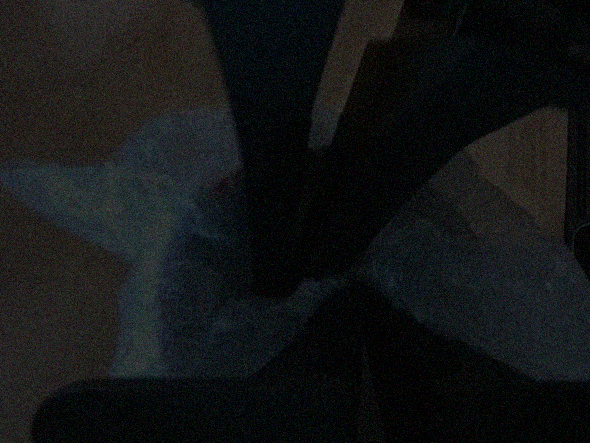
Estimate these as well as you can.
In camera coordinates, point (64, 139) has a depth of 18.8 cm.
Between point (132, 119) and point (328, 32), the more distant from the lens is point (132, 119).
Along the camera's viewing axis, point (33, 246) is 17.0 cm out.
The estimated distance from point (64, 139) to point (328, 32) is 16.0 cm.
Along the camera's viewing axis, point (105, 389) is 3.5 cm out.
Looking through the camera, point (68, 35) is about 20.7 cm away.
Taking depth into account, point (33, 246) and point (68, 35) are 11.0 cm apart.
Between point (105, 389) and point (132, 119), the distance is 18.0 cm.
